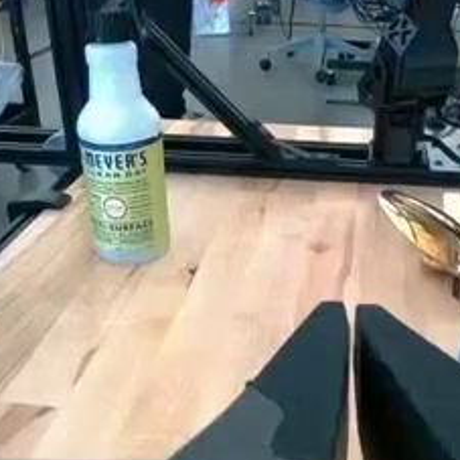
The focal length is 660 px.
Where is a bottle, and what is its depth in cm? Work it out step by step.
Pixel: (120, 124)
Endpoints: (109, 3), (130, 262)
Size in pixels = √((130 − 109)² + (262 − 3)²) = 260 px
Physical size ≈ 21.1 cm
Depth = focal length × physical size / size in pixels = 660 × 21.1 / 260 = 53.6 cm
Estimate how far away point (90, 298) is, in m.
0.526
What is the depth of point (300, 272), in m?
0.563
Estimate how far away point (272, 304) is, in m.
0.519
